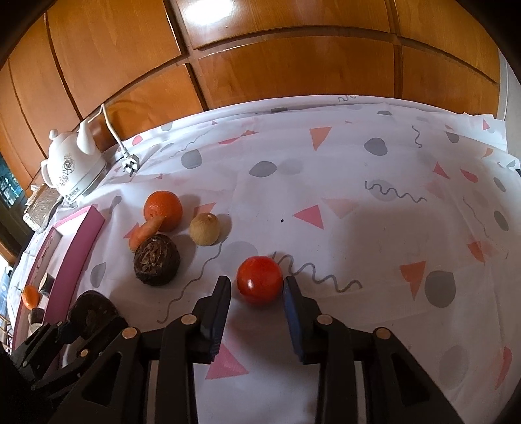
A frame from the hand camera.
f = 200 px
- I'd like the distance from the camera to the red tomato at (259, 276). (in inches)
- It's 4.4 inches away.
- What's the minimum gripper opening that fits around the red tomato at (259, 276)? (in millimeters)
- 27 millimeters, roughly.
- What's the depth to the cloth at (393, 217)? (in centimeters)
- Somewhere near 14.0 centimeters.
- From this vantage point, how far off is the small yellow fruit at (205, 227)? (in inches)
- Depth: 6.0 inches.
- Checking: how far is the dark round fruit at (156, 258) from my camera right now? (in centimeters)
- Its depth is about 13.9 centimeters.
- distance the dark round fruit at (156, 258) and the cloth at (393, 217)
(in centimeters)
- About 19.4 centimeters, straight-line.
